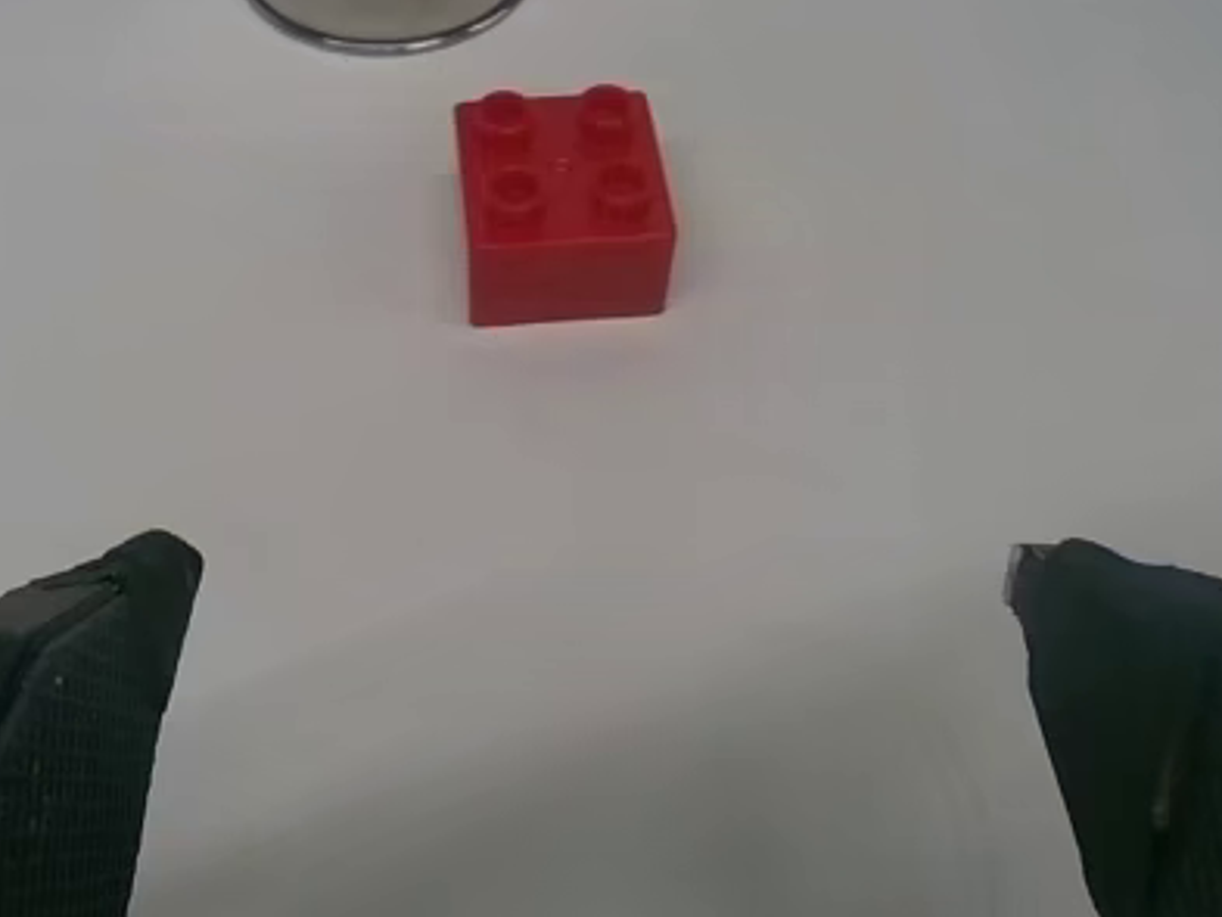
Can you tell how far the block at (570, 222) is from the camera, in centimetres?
18.1 centimetres

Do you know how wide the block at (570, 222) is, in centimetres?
3.1 centimetres

